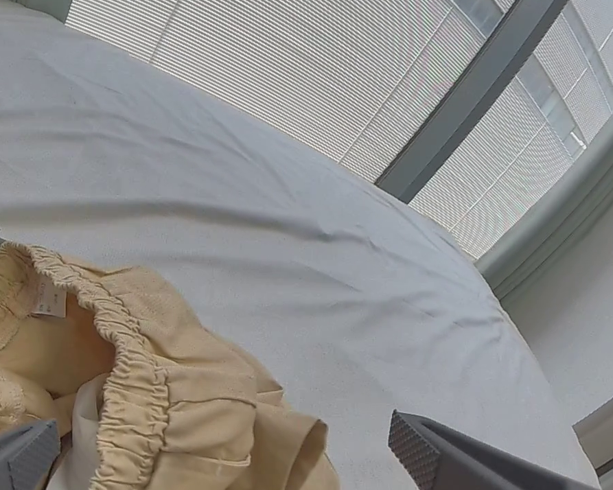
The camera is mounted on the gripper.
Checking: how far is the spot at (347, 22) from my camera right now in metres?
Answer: 1.10 meters.
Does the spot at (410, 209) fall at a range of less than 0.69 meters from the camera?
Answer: No.
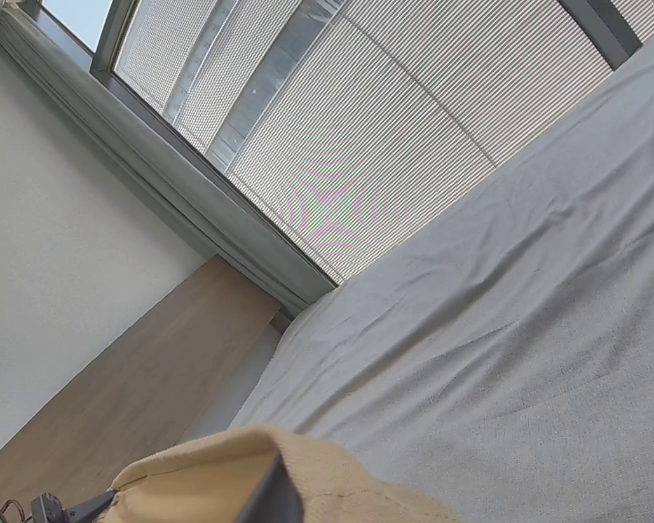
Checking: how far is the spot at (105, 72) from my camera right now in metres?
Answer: 1.36 meters.
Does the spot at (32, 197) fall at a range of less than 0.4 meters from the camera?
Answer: No.
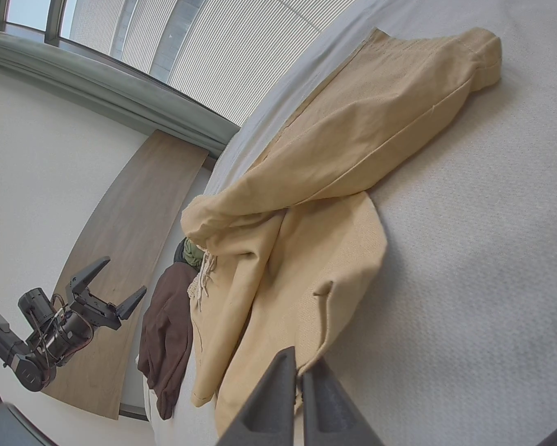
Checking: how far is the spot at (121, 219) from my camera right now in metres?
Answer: 0.90 meters.
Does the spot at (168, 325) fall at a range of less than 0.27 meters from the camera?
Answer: No.
